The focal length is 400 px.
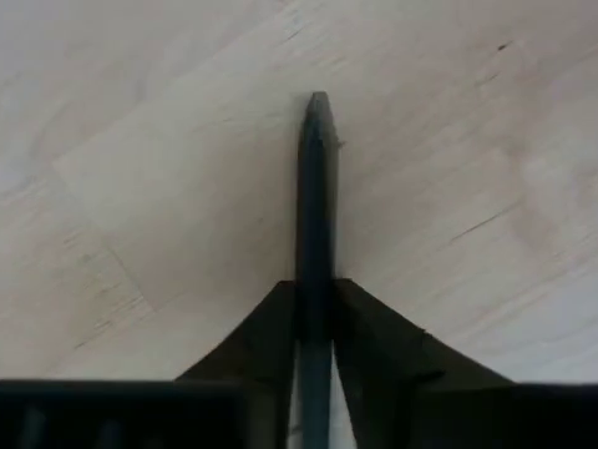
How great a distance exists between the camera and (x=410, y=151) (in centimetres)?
9.7

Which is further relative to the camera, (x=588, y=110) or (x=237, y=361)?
(x=588, y=110)

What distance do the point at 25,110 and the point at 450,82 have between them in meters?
0.097

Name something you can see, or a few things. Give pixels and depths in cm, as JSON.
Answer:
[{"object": "dark pen", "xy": [313, 225], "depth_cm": 9.4}]

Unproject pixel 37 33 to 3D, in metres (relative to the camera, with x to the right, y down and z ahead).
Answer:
(-0.057, -0.042, 0.084)

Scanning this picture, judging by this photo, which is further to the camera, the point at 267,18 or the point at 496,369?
the point at 496,369

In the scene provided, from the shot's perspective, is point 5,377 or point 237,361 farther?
point 5,377

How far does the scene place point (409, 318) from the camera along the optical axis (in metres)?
0.105

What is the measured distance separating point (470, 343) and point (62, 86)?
11.8 cm

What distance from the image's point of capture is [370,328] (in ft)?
0.249

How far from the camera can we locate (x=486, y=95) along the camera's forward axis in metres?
0.097

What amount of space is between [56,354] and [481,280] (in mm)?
110

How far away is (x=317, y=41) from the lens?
0.297 ft

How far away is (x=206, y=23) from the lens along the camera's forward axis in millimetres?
87

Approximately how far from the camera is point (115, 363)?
100 millimetres

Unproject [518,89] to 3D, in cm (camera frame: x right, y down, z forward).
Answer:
(5.0, -3.1, 9.7)

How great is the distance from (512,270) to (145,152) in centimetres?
9.5

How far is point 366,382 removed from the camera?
7.3cm
